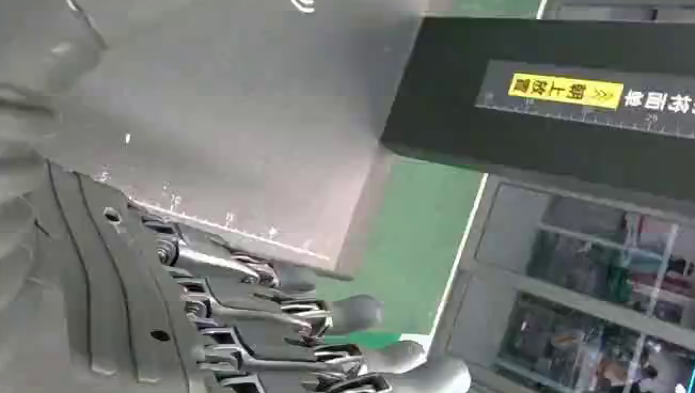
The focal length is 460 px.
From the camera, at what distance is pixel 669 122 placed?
351 millimetres

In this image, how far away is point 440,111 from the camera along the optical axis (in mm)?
455

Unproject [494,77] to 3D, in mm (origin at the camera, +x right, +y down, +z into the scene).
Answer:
(140, -113, 434)

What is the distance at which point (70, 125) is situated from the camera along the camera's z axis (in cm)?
24.1

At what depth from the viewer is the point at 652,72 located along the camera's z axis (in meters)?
0.366

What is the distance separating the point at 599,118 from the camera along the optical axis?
1.240ft

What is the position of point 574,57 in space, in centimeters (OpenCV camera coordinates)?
(20.0, -12.3, 40.1)

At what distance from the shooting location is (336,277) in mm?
490

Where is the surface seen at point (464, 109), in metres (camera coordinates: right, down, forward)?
(0.113, -0.084, 0.441)

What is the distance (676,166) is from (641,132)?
0.120ft

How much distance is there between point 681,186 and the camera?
1.103ft

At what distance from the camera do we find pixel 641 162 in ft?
1.160

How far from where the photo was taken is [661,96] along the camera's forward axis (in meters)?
0.358
